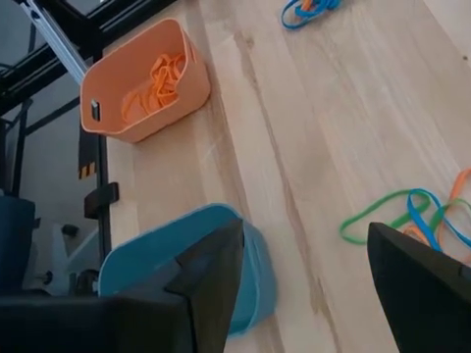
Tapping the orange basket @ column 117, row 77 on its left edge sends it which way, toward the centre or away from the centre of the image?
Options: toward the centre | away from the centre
toward the centre
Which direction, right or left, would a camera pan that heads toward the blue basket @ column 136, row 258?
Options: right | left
left
